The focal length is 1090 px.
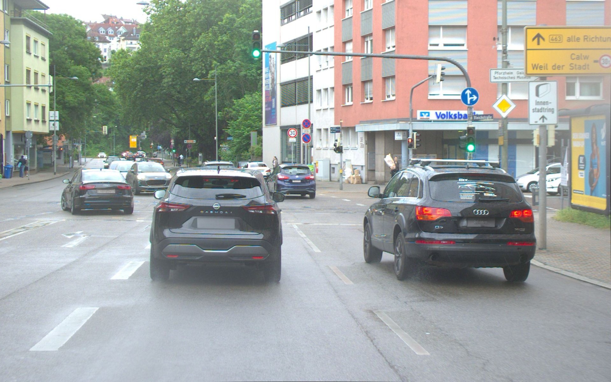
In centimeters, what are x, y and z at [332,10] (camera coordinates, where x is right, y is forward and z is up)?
(201, 7601, 1219)

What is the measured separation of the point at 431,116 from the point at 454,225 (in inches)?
1783

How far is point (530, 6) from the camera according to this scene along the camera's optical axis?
60807 mm

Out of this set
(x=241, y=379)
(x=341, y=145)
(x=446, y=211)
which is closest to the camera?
(x=241, y=379)

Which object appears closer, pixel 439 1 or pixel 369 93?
pixel 439 1

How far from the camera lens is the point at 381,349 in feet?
32.4

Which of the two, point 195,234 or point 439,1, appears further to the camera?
point 439,1

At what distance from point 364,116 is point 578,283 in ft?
170

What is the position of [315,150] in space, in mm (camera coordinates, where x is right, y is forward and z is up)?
(791, 70160, 2339)

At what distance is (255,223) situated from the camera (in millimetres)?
14246

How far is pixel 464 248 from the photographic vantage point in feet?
49.0

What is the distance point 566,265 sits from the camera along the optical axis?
19405mm

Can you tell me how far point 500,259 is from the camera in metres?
14.9

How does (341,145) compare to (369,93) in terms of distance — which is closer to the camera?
(369,93)

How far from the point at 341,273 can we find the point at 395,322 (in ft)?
17.8

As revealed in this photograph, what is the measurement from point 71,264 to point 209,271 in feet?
13.4

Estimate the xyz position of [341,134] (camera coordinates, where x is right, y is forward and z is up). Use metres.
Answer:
(2.59, 74.69, 3.58)

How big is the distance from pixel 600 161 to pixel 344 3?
142 ft

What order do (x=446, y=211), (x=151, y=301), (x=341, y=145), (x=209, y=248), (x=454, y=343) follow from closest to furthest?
(x=454, y=343)
(x=151, y=301)
(x=209, y=248)
(x=446, y=211)
(x=341, y=145)

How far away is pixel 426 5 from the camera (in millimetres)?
60460

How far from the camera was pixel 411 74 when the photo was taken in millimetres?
60625

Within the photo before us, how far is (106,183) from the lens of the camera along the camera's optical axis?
33095mm

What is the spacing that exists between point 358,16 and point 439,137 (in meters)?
10.8
